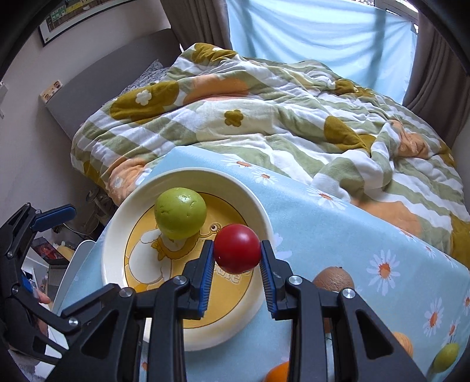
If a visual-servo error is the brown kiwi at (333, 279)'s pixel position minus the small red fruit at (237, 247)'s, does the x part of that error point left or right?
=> Right.
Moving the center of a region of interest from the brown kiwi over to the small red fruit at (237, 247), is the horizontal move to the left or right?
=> Left.
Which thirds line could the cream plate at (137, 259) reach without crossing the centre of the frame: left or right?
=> Left.
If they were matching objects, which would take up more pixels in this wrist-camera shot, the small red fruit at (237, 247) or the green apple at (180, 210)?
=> The small red fruit.
